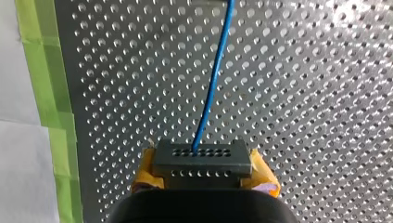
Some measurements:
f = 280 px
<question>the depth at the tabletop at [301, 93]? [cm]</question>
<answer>Around 35.2 cm</answer>
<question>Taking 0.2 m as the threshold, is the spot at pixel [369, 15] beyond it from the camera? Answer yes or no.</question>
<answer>Yes</answer>
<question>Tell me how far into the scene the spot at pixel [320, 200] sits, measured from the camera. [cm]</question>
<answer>Around 41.2 cm</answer>
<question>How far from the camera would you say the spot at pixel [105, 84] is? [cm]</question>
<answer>Around 37.0 cm</answer>
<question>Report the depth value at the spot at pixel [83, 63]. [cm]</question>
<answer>Around 36.2 cm</answer>
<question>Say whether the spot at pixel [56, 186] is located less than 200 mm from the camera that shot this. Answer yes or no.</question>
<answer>No</answer>
